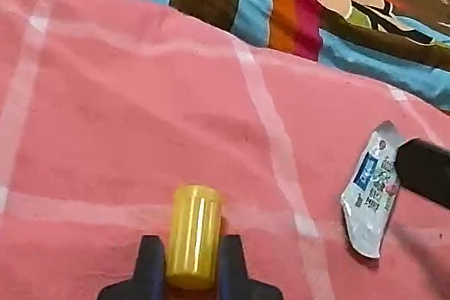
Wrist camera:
Give an estimate of the overall length of the yellow cylinder.
3.1 centimetres.
How wide do my fingers need to spread to hold the yellow cylinder?
1.4 centimetres.
What is the Euclidean distance between the pink checked cover near (x=57, y=115) and the yellow cylinder near (x=196, y=206)?
6.6 centimetres.
